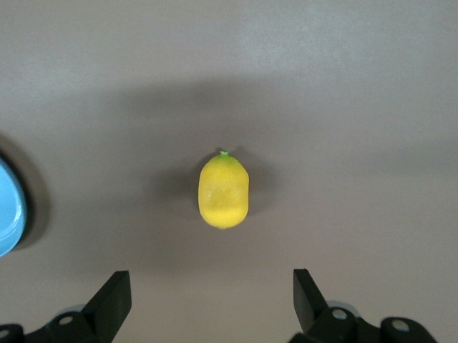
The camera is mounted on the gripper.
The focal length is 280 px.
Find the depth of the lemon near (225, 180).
29.8 cm.
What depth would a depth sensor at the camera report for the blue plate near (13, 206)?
37.8 cm.
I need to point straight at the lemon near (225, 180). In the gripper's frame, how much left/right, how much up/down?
0.6 cm to the right, then 3.5 cm up.
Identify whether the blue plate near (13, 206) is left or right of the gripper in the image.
Left.
